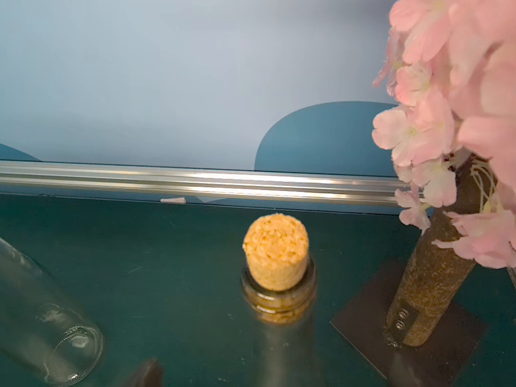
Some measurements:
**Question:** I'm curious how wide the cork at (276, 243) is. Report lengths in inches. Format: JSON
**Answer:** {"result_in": 0.8}

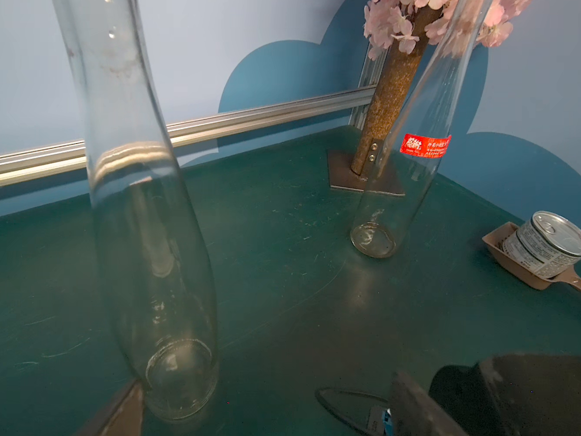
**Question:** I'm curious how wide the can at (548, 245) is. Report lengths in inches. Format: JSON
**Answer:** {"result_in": 3.7}

